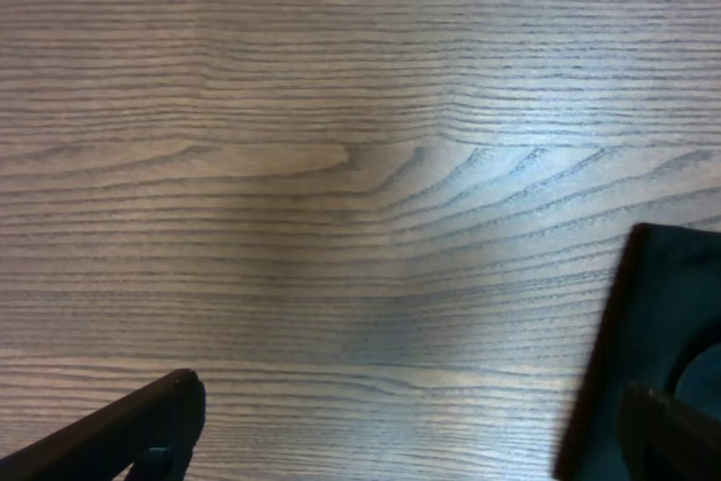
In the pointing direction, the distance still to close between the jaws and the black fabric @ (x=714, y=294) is 12 cm.
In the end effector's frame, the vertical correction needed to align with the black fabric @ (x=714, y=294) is 5 cm down.
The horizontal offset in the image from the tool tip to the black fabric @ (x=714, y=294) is 16 cm right.
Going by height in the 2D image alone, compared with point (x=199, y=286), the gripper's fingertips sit lower.
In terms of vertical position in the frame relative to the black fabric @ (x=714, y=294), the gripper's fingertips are further down.
